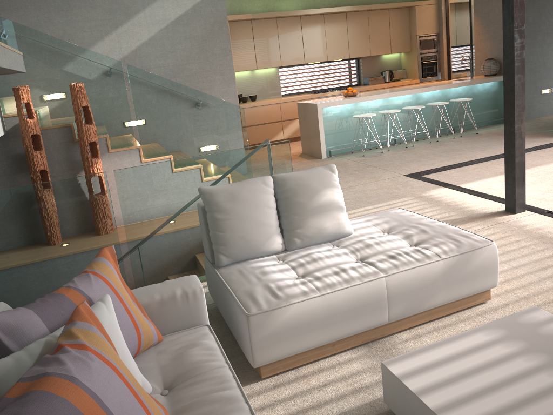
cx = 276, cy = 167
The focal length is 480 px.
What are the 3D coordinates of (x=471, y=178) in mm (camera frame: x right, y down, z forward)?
(2337, 134, 5728)

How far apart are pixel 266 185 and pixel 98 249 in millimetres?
1315

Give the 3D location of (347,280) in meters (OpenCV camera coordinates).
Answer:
(0.38, 0.60, 2.54)

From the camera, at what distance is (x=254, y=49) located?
371 inches

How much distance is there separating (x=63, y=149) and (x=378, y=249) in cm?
366

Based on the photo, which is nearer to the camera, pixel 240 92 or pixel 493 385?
pixel 493 385

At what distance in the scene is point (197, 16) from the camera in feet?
22.0

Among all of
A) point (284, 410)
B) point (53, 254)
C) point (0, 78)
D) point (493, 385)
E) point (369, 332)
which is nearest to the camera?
point (493, 385)

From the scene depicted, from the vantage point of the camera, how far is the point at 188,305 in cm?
225

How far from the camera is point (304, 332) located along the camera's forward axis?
7.97ft

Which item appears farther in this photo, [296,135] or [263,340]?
[296,135]

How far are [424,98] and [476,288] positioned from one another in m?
6.18

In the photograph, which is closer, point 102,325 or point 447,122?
point 102,325

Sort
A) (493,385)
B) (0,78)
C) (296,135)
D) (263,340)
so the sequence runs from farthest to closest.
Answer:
(296,135) → (0,78) → (263,340) → (493,385)

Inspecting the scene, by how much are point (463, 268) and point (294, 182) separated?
1.13 m

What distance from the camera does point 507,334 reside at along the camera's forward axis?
2178mm

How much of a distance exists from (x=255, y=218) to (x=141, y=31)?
14.6 ft

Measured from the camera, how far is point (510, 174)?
432 centimetres

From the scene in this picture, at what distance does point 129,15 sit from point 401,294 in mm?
5354

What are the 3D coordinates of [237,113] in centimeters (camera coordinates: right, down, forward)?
(-47, -65, 576)

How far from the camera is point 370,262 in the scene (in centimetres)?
273

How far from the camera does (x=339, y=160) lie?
7.48 m

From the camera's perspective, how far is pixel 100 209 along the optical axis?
3319 millimetres
